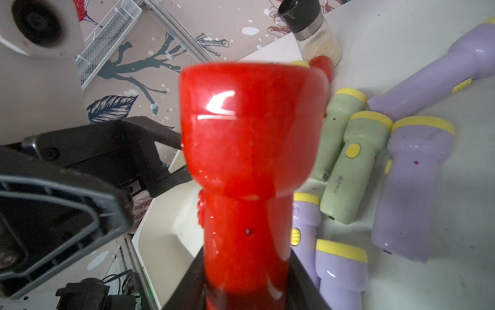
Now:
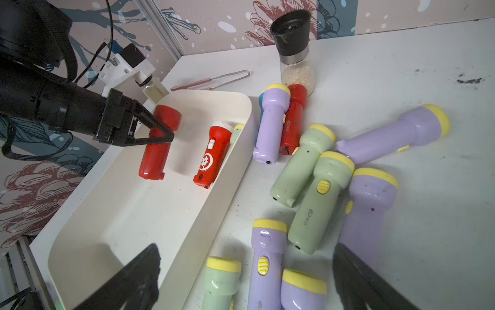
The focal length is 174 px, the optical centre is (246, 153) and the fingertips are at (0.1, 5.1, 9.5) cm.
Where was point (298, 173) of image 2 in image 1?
[327, 144]
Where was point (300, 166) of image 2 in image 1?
[328, 136]
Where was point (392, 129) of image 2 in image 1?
[440, 65]
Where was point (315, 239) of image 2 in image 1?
[350, 207]
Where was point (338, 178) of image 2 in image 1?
[372, 138]
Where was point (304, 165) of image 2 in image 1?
[332, 135]
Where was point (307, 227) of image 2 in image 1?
[337, 195]
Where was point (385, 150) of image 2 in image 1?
[434, 93]
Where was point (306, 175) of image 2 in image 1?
[336, 144]
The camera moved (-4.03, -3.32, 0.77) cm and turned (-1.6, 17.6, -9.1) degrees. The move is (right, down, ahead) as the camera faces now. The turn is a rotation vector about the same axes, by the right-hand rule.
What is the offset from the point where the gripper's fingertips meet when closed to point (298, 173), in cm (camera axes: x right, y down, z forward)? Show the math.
Same point in image 1: (327, 144)
Lens distortion: small
With the camera's turn undone = (327, 144) rotated by (1.6, -17.6, 9.1) degrees = (269, 148)
Parallax in x = 269 - 298 = -29 px
Pixels from centre = 269 - 246 = 23 px
Depth = (focal length * move right - pixels from centre * move ahead) / parallax = (174 * (-4.03) - 23 * 0.77) / (-29) = (-701.22 - 17.71) / (-29) = -718.93 / (-29) = 24.8 cm
Right of the camera: about 7.5 cm
Down from the camera: about 2.7 cm
Offset = (right, down, depth) - fingertips = (7.5, 2.7, 24.8) - (0.1, 5.1, 9.5) = (7.4, -2.4, 15.3) cm
Between the fingers? no
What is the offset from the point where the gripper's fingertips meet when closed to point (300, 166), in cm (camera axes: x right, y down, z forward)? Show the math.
Same point in image 1: (328, 136)
Lens distortion: small
With the camera's turn undone = (328, 136) rotated by (1.6, -17.6, 9.1) degrees = (271, 141)
Parallax in x = 271 - 300 = -29 px
Pixels from centre = 271 - 246 = 25 px
Depth = (focal length * move right - pixels from centre * move ahead) / parallax = (174 * (-4.03) - 25 * 0.77) / (-29) = (-701.22 - 19.25) / (-29) = -720.47 / (-29) = 24.8 cm
Right of the camera = (x - centre x) * depth / focal length = (300 - 246) * 24.8 / 174 = 7.7 cm
Down from the camera = (y - centre y) * depth / focal length = (166 - 153) * 24.8 / 174 = 1.9 cm
Offset = (right, down, depth) - fingertips = (7.7, 1.9, 24.8) - (0.1, 5.1, 9.5) = (7.6, -3.2, 15.3) cm
Between the fingers? no
